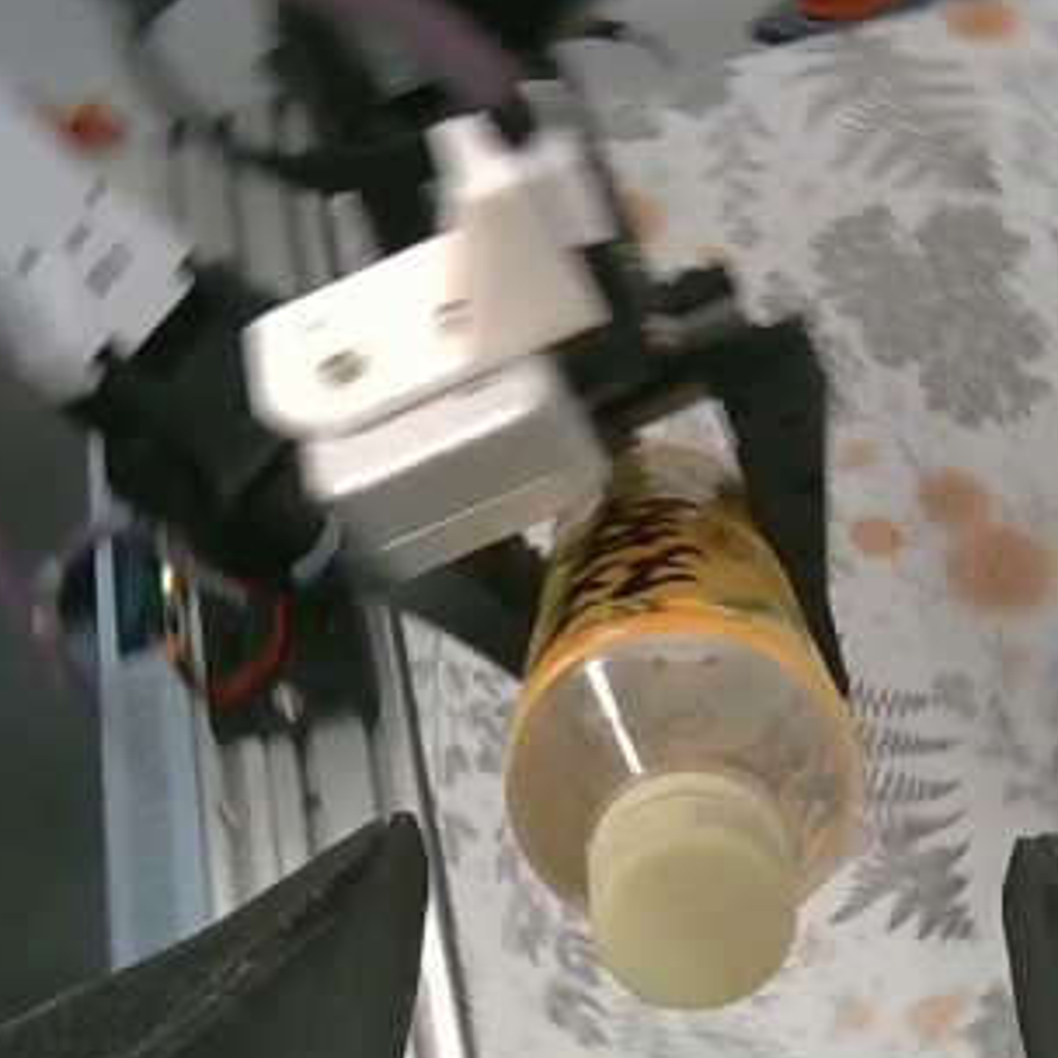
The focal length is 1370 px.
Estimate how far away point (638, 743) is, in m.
0.22
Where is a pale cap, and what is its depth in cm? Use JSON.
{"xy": [690, 889], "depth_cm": 19.3}
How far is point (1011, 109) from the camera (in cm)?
72.3
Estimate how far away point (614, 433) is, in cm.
26.7
